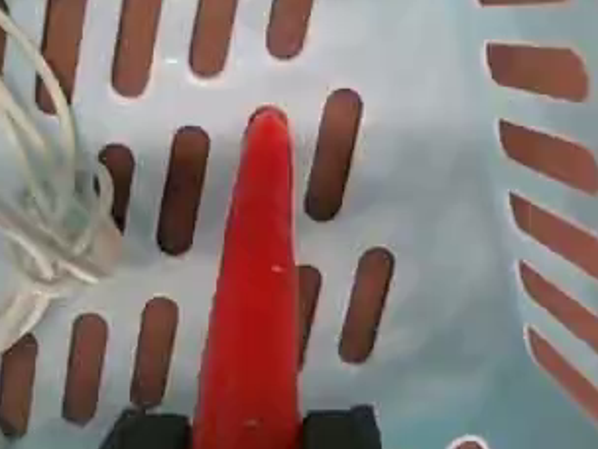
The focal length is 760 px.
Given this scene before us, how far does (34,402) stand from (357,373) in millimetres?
100

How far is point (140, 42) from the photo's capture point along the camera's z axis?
207 mm

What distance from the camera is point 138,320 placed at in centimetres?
22.9

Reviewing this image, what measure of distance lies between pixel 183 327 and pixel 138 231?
0.033 meters

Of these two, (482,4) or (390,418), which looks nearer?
(482,4)

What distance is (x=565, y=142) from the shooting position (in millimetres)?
162

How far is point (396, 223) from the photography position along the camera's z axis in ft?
0.733

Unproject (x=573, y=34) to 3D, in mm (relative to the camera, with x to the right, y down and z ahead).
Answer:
(53, -37, 145)

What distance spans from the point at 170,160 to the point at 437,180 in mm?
77

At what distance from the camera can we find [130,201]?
21.9cm

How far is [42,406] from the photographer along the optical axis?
9.27 inches

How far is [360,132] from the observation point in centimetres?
21.6

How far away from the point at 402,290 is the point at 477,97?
61mm

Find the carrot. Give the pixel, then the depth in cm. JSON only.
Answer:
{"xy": [252, 414], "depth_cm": 13.4}

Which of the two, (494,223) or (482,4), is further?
(494,223)

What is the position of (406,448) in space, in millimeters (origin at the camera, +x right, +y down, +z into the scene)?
(32, 68, 232)

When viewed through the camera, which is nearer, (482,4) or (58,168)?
(482,4)

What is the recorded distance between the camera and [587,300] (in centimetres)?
17.4
